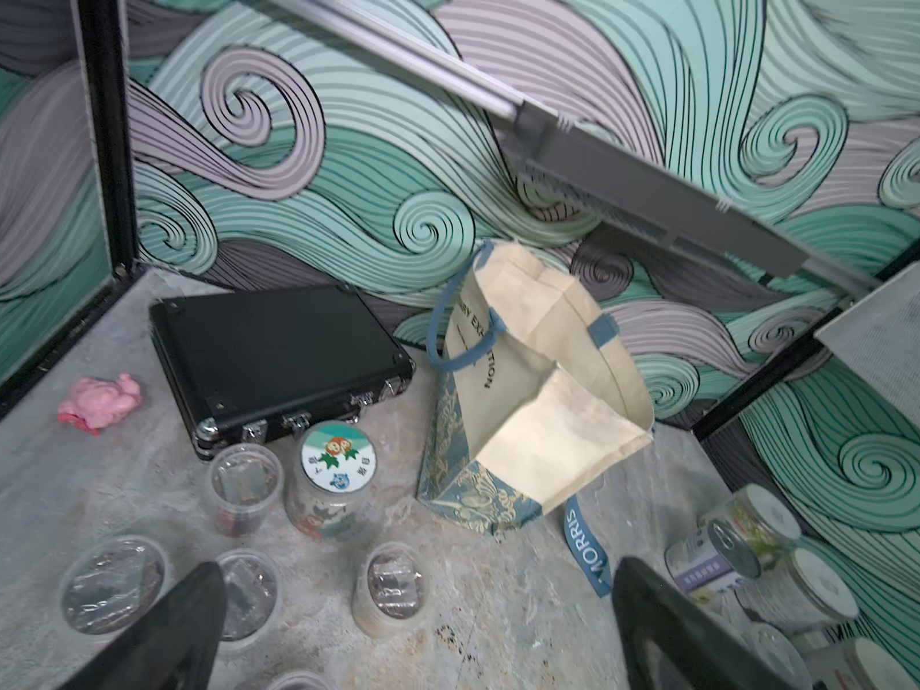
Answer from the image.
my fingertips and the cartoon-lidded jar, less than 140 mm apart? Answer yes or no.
No

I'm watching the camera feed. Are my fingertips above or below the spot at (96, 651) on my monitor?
In the picture, the fingertips are above the spot at (96, 651).

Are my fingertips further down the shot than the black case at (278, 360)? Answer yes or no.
Yes.

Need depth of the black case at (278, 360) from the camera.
462 mm, roughly.

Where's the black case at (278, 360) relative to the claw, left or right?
Should be left.

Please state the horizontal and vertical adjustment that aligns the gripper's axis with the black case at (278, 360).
Move 168 mm left and 130 mm down.

